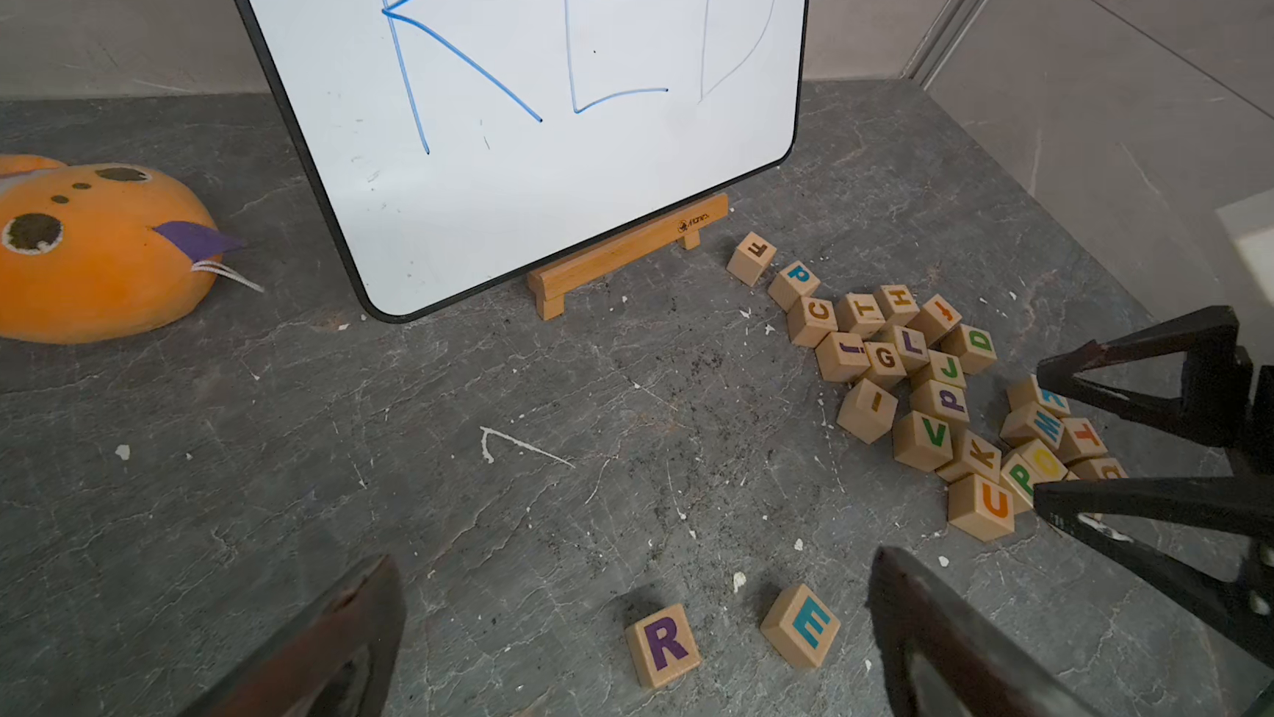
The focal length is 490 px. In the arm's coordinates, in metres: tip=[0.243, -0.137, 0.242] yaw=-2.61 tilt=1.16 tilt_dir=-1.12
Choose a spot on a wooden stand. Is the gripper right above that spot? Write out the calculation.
Wooden stand: pixel (609, 256)
Where the gripper would land: (552, 682)
Offset right in the image ≈ 0.013 m
Offset up in the image ≈ 0.245 m
Image right, in the arm's axes = (cos(yaw), sin(yaw)) = (cos(-2.61), sin(-2.61)) = (-0.862, -0.507)
Image up, in the arm's axes = (-sin(yaw), cos(yaw)) = (0.507, -0.862)
Move = offset right × image right + offset up × image up = 0.013 × (-0.862, -0.507) + 0.245 × (0.507, -0.862) = (0.113, -0.218) m
Goal = tip + move = (0.243, -0.137) + (0.113, -0.218) = (0.356, -0.355) m
Length of the move = √(0.113² + (-0.218)²) = 0.246 m
Lined up (within 0.02 m)? 0.246 ≥ 0.02, so no
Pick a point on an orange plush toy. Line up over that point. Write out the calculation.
Orange plush toy: pixel (70, 253)
Where the gripper would land: (552, 682)
Offset right in the image ≈ -0.278 m
Offset up in the image ≈ 0.164 m
Image right, in the arm's axes = (cos(yaw), sin(yaw)) = (cos(-2.61), sin(-2.61)) = (-0.862, -0.507)
Image up, in the arm's axes = (-sin(yaw), cos(yaw)) = (0.507, -0.862)
Move = offset right × image right + offset up × image up = -0.278 × (-0.862, -0.507) + 0.164 × (0.507, -0.862) = (0.323, 0.000) m
Goal = tip + move = (0.243, -0.137) + (0.323, 0.000) = (0.566, -0.137) m
Length of the move = √(0.323² + 0.000²) = 0.323 m
Lined up to begin with (within 0.02 m)? 0.323 ≥ 0.02, so no
